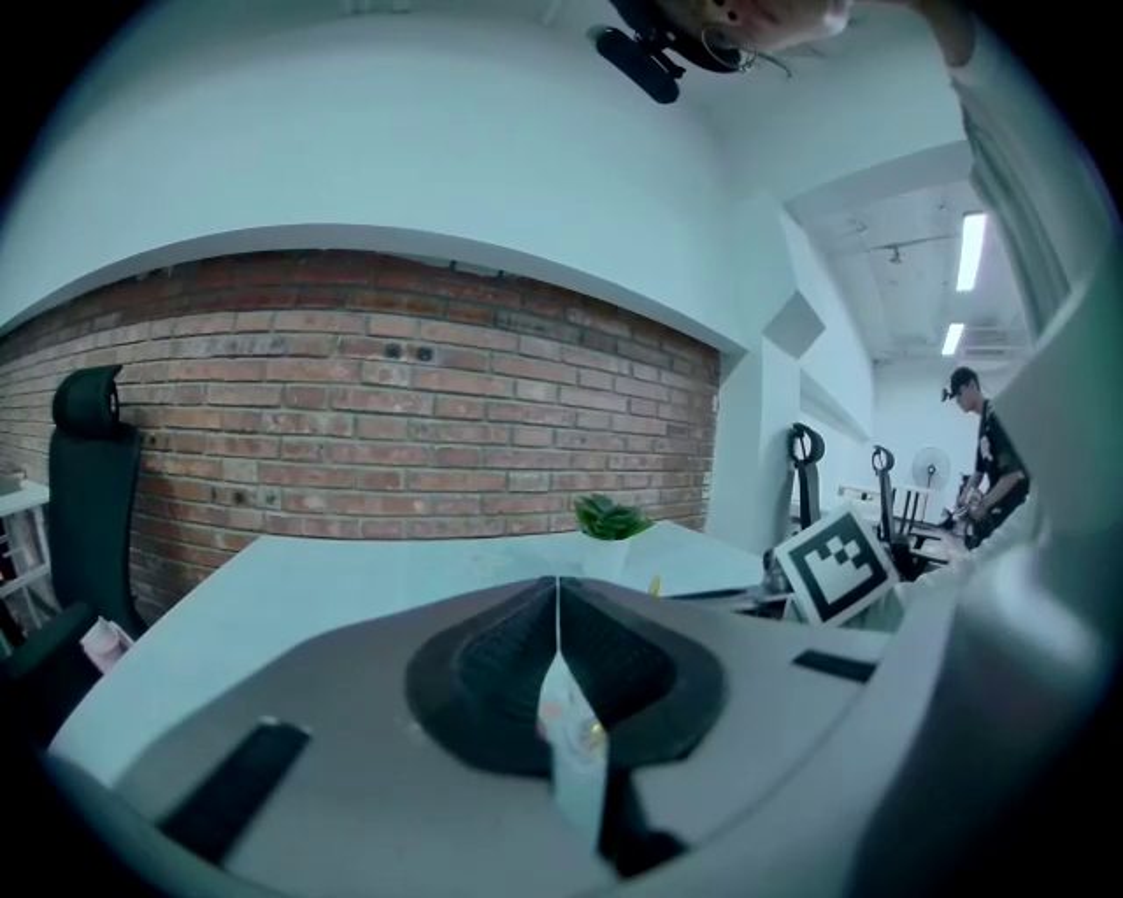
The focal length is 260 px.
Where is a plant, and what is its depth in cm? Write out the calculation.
Pixel: (611, 520)
Edges: (576, 507), (639, 533)
Apparent size = √((639 - 576)² + (533 - 507)²) = 68 px
Physical size ≈ 13.1 cm
Distance = focal length · physical size / apparent size = 260 · 13.1 / 68 = 50.1 cm
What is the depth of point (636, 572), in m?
0.521
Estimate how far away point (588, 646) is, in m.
0.078
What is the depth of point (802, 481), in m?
0.757
